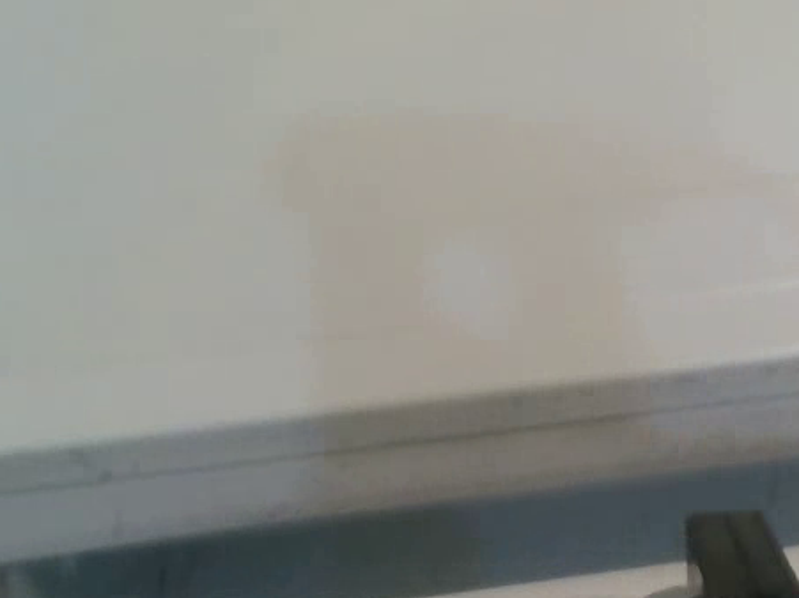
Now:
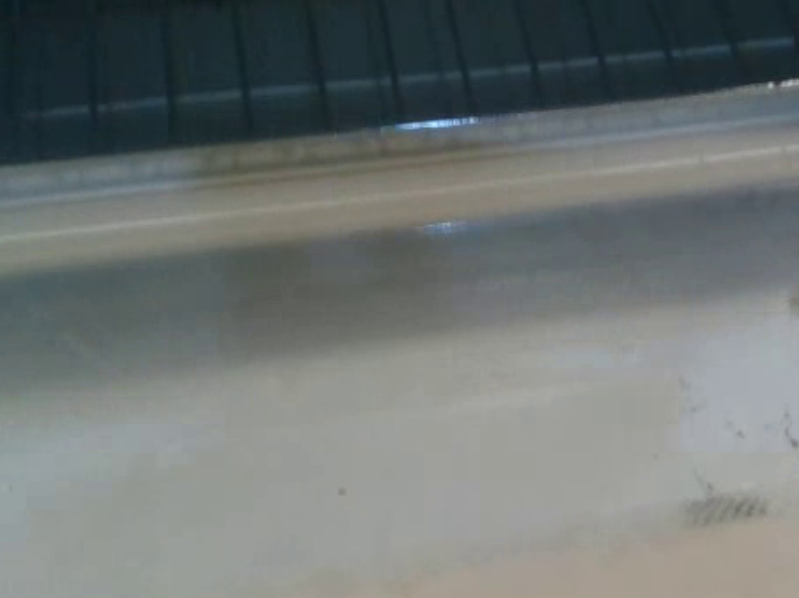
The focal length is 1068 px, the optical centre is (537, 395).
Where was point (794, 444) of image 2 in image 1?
out of view
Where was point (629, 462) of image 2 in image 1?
out of view
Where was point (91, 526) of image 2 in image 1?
out of view
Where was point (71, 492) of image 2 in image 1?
out of view
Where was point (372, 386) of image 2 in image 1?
out of view
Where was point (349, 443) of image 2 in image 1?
out of view
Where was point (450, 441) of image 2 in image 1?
out of view
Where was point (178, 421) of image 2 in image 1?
out of view
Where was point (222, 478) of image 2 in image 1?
out of view
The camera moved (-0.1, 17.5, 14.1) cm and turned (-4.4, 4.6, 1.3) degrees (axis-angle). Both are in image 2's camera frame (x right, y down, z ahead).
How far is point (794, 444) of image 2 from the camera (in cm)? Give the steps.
In image 1: out of view, so can't triangulate
Depth ~ 35.6 cm
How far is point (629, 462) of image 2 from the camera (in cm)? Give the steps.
In image 1: out of view, so can't triangulate
Depth ~ 34.8 cm
